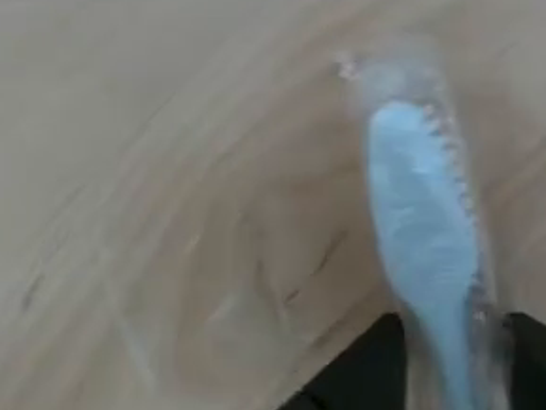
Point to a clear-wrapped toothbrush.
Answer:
(435,267)

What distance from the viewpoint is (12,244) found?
0.373 ft

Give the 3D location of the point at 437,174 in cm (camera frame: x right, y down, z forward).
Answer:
(2.6, -0.5, 9.3)

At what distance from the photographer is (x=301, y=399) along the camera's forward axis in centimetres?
7.3

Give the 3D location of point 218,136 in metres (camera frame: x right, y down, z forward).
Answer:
(-0.008, -0.011, 0.104)

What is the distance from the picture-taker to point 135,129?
0.106m

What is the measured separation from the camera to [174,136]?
4.13 inches

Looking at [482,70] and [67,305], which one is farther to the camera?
[67,305]

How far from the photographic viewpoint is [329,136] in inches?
3.96

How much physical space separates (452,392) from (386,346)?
2.2cm

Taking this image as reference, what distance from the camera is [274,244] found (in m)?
0.106

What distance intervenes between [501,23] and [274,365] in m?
0.070

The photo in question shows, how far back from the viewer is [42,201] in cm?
11.1

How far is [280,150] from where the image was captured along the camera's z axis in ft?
0.336
